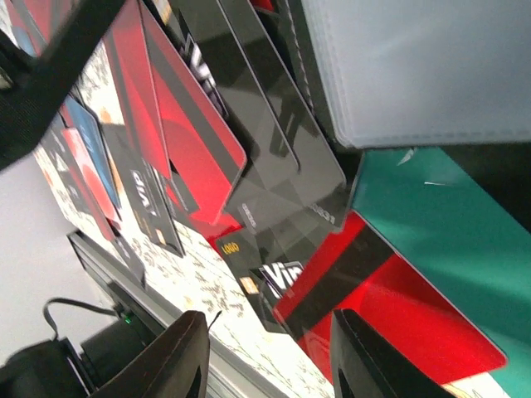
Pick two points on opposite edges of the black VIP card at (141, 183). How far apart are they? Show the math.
Physical size: about 8.7 cm
Edges: (118, 125), (167, 250)
Size in pixels = sqrt((167 - 118)^2 + (250 - 125)^2) = 134 px
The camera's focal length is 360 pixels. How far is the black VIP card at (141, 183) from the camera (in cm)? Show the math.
Depth = focal length * physical size / size in pixels = 360 * 8.7 / 134 = 23.4 cm
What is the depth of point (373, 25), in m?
0.06
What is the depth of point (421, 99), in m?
0.06
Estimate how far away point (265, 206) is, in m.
0.13
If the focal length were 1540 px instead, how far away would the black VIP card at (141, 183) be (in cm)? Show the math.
Depth = focal length * physical size / size in pixels = 1540 * 8.7 / 134 = 100.0 cm
